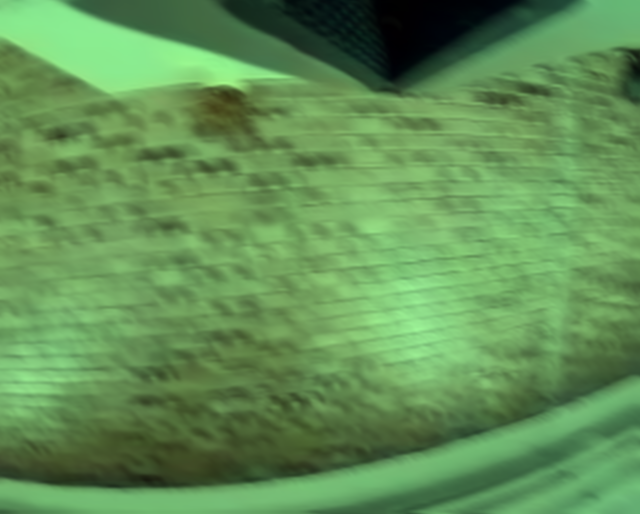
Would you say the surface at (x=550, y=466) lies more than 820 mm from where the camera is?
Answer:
yep
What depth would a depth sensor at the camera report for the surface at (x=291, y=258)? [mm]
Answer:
1194 mm
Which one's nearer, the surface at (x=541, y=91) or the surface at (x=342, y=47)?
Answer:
the surface at (x=342, y=47)
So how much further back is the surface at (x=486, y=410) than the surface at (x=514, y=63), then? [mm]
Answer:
1327 mm
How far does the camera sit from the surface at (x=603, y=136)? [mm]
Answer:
1172 mm
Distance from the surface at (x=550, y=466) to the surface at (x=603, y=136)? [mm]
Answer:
1880 mm
